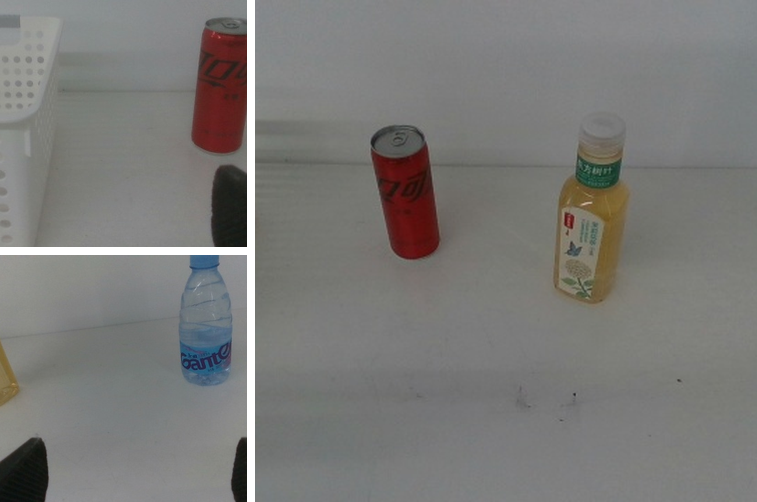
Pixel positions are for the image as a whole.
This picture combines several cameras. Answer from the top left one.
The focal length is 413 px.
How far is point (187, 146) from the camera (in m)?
0.492
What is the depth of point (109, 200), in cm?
40.7
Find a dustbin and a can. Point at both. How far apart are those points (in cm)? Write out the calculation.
Dustbin: pixel (0, 74), depth ≈ 54.0 cm
Can: pixel (225, 85), depth ≈ 42.3 cm
Gap across the image ≈ 25.2 cm
Depth gap = 54.0 − 42.3 = 11.7 cm
Total distance = √(gap across the image² + depth gap²) = √(25.2² + 11.7²) = 27.8 cm
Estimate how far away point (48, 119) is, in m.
0.384
